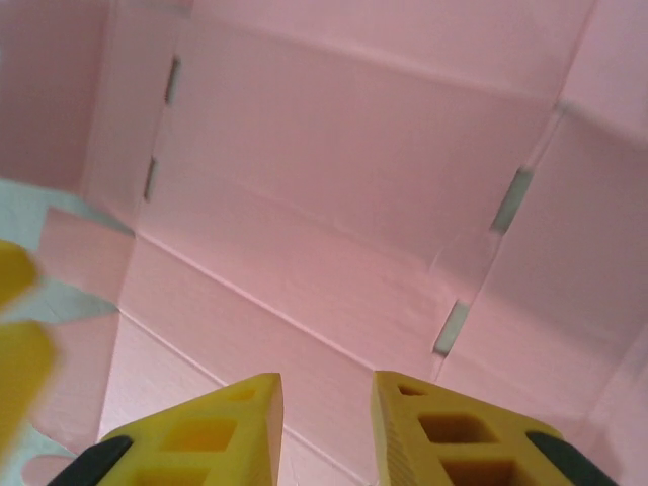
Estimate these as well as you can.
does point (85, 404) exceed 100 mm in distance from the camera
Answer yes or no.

yes

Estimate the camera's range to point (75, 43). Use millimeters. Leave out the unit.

203

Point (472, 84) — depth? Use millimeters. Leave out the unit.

124

